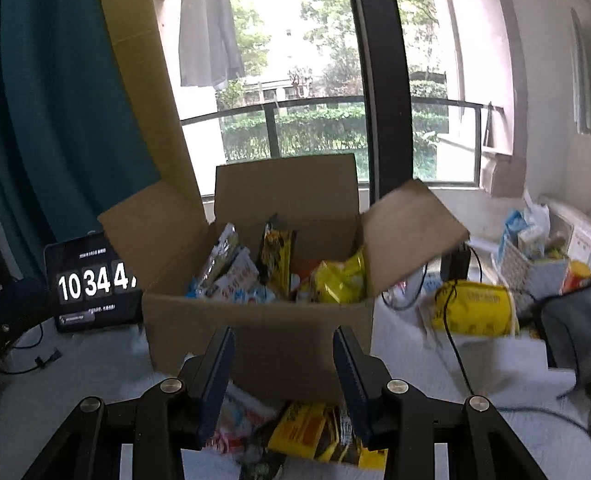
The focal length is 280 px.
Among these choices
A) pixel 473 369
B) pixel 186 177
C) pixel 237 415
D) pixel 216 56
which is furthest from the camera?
pixel 216 56

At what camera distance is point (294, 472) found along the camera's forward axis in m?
0.21

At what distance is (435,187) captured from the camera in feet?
5.99

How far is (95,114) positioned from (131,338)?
375 millimetres

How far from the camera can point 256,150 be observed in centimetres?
184.5

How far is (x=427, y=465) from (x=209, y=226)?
1.634 feet

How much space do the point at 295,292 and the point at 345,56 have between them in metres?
1.74

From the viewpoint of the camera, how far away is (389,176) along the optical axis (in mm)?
461

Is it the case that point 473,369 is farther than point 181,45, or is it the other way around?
point 181,45

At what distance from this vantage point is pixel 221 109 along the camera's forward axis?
5.727 feet

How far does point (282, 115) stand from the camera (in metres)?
1.73

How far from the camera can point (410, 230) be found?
0.31m

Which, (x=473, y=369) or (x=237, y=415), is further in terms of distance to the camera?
(x=473, y=369)

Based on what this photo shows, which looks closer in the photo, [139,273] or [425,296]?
[139,273]

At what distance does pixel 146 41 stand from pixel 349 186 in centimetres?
41.1

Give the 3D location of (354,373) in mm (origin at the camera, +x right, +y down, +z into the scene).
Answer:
(20, 45, 87)

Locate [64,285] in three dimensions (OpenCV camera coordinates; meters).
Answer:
(-0.433, 0.077, 0.395)

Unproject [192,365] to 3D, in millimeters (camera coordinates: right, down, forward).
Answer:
(-36, 44, 89)

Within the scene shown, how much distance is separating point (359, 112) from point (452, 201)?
0.91 m

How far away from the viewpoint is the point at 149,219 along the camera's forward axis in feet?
1.21

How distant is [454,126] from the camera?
1683 millimetres

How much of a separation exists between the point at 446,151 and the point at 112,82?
6.712ft

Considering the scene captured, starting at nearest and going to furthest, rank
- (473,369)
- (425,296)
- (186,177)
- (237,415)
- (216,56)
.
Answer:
(237,415) < (473,369) < (425,296) < (186,177) < (216,56)
